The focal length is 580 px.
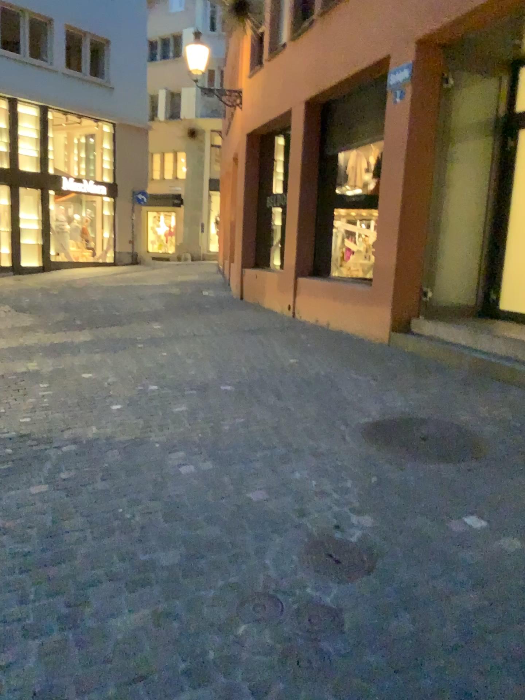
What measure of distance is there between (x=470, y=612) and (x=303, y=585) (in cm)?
56

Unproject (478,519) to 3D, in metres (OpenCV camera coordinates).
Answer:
(0.94, 0.77, 2.51)

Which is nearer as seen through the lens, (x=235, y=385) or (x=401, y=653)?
(x=401, y=653)

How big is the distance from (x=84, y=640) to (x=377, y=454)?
74.5 inches

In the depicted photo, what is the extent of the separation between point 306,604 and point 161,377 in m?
3.16

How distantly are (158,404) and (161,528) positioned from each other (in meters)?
1.78

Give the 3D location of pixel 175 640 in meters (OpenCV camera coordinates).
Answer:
(-0.27, 0.92, 1.79)

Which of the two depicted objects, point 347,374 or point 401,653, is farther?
point 347,374

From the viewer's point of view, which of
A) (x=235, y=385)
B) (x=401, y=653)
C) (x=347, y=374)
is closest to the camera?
(x=401, y=653)

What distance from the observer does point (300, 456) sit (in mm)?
3176

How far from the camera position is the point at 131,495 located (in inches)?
107

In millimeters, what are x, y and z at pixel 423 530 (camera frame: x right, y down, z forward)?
(679, 787, 2420)

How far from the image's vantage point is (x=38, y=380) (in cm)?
489

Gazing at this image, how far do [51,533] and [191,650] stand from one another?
3.00ft

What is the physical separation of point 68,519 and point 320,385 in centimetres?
253

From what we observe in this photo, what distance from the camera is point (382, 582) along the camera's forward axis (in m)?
2.07

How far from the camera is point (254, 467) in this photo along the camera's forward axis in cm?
303

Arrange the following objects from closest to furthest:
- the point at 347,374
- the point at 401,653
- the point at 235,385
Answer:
the point at 401,653 < the point at 235,385 < the point at 347,374

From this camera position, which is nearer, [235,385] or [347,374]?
[235,385]

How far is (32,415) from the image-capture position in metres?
3.89

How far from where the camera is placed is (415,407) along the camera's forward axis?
4.04 meters

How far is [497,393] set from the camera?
14.6 feet

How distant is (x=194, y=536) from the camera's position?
7.77 ft
